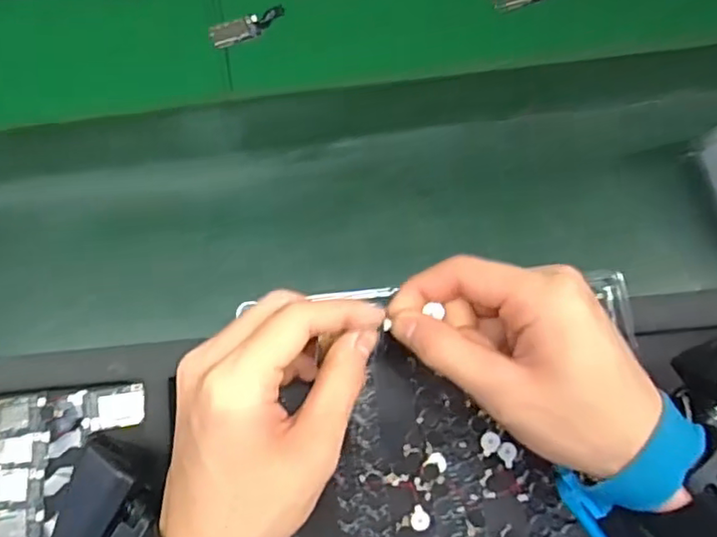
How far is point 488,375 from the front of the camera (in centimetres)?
27.6

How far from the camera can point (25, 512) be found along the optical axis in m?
0.324

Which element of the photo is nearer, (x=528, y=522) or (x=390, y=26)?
(x=528, y=522)

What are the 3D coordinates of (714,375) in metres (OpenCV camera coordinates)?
(0.157, 0.047, 0.306)

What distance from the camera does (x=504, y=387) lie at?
27.5cm

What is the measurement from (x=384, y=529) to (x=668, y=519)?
13.0 centimetres

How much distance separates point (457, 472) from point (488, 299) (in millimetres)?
111

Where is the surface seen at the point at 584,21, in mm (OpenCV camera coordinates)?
(166, -190, 474)

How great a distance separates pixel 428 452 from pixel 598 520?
0.083 m

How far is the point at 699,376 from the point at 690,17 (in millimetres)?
311

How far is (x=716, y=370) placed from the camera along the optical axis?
0.306 meters

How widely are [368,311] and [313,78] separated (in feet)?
0.790

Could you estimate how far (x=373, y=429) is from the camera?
340 millimetres

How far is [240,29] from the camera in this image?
0.441 m

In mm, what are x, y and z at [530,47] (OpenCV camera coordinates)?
(122, -165, 455)

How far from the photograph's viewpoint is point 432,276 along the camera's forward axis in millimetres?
295

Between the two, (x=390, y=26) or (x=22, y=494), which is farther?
(x=390, y=26)

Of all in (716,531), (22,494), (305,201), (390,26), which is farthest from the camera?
(390,26)

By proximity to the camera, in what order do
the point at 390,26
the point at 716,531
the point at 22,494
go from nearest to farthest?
the point at 716,531 → the point at 22,494 → the point at 390,26

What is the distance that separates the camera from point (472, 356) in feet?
0.911

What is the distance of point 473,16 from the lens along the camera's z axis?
46.7 cm

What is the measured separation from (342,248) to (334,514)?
0.162 m

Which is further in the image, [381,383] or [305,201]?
[305,201]
